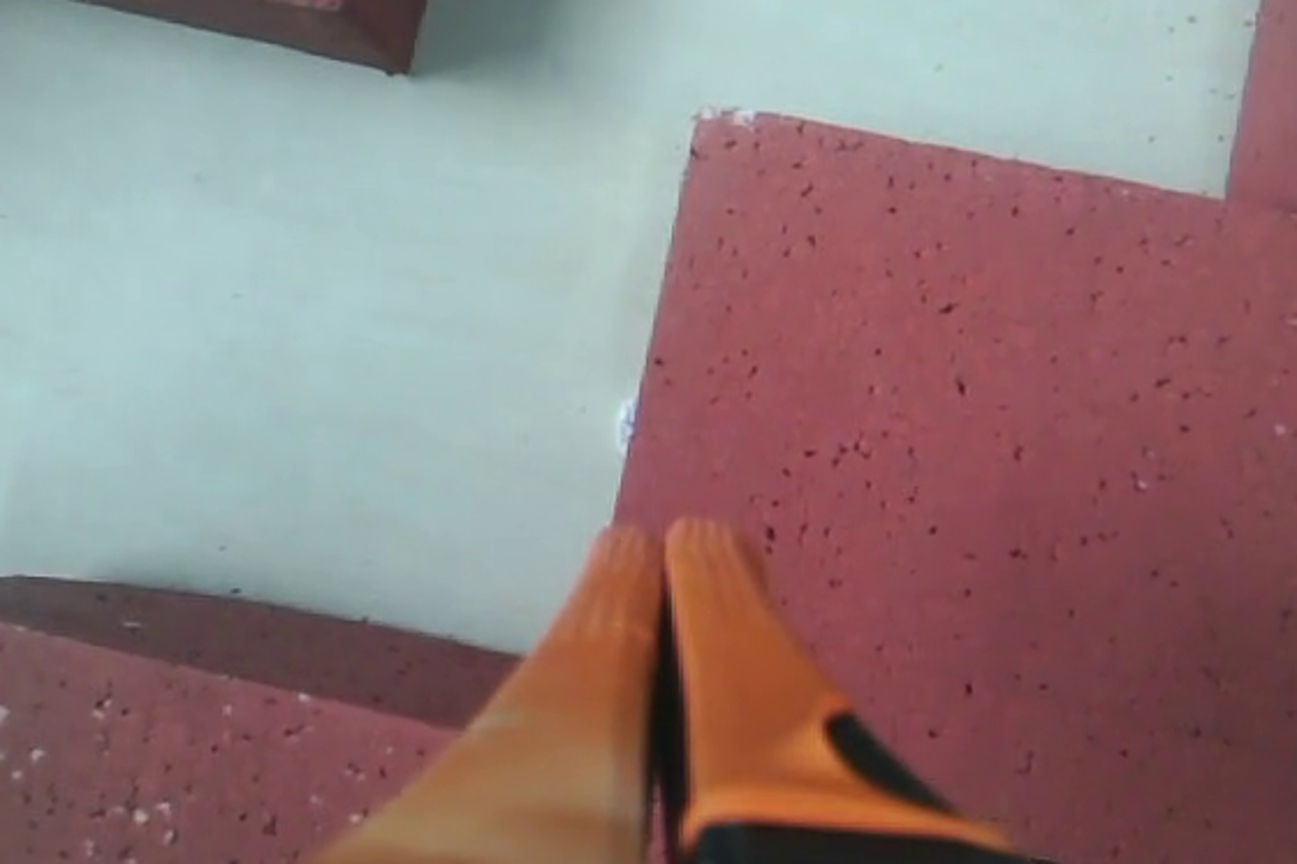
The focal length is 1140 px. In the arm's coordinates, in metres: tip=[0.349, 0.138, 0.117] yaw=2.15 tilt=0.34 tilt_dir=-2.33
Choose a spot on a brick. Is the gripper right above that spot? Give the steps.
Brick: at (1061, 441)
Spot straight below the gripper: (700, 473)
Gap right in the image ≈ 0.063 m
Gap up in the image ≈ 0.007 m
Image right, in the arm's axes = (cos(yaw), sin(yaw)) = (cos(2.15), sin(2.15)) = (-0.547, 0.837)
Image up, in the arm's axes = (-sin(yaw), cos(yaw)) = (-0.837, -0.547)
Move = gap right * image right + gap up * image up = 0.063 * (-0.547, 0.837) + 0.007 * (-0.837, -0.547) = (-0.040, 0.049) m
Goal = tip + move = (0.349, 0.138) + (-0.040, 0.049) = (0.309, 0.187) m
Length of the move = sqrt((-0.040)^2 + 0.049^2) = 0.063 m
Lined up (within 0.02 m)? 0.063 >= 0.02, so no
